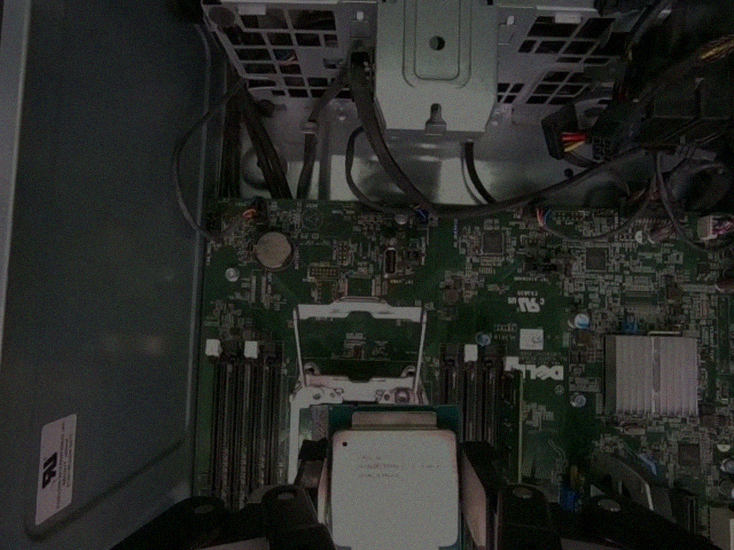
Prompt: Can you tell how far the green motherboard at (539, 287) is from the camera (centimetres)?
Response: 25.4 centimeters

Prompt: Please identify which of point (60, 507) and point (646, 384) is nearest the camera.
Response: point (60, 507)

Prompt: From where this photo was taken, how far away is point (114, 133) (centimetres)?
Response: 16.6 centimeters

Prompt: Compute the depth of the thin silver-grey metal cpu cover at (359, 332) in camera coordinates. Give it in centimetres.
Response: 25.4 centimeters

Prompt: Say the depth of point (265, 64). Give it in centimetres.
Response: 23.3 centimeters

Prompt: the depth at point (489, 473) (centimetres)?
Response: 12.2 centimeters

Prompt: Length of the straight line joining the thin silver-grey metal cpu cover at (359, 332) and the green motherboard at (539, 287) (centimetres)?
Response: 10.4 centimeters

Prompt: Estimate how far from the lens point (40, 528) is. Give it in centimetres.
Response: 13.7 centimeters

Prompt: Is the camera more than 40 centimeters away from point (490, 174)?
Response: no

